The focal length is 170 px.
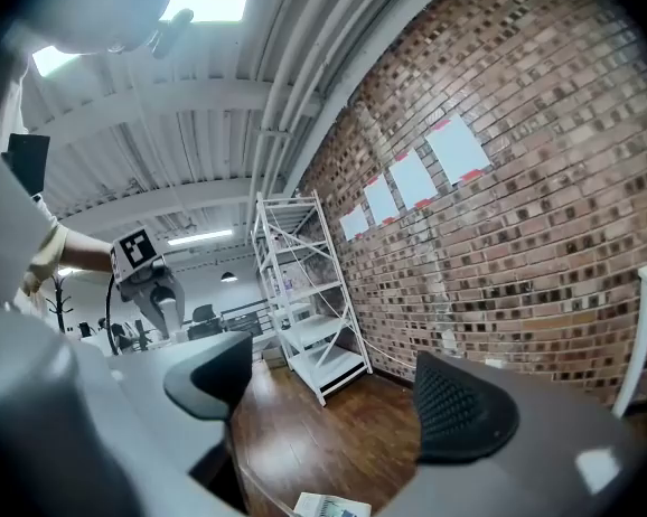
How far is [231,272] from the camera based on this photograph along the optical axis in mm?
5145

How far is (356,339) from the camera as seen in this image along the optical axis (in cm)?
167.0

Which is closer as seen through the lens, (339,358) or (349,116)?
(349,116)

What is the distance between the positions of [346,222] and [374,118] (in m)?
0.83

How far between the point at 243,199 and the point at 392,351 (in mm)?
2807

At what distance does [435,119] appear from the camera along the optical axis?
0.60 meters

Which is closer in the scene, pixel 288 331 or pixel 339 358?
pixel 339 358

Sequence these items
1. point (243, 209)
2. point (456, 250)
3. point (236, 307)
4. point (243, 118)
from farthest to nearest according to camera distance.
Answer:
point (236, 307) > point (243, 209) > point (243, 118) > point (456, 250)

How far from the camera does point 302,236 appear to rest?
230.8 centimetres

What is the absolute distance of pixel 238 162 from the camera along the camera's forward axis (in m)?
2.13

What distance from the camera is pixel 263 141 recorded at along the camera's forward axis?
146.2 cm

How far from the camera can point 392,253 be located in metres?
1.08

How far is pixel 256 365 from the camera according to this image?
2481 millimetres

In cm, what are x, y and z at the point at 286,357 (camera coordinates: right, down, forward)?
(-54.2, 142.1, 221.6)

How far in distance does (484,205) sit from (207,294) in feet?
20.10

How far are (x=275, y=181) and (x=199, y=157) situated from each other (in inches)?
48.49

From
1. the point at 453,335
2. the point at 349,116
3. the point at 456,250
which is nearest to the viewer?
the point at 456,250

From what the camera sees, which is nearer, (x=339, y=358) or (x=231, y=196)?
(x=339, y=358)

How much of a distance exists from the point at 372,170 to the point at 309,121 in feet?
3.72

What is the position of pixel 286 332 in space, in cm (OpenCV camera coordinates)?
(-43.4, 85.9, 184.9)

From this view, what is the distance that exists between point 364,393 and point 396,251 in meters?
1.27

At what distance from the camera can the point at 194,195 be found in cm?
207.2

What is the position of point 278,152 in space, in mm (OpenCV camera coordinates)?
(-535, -1230, 1751)
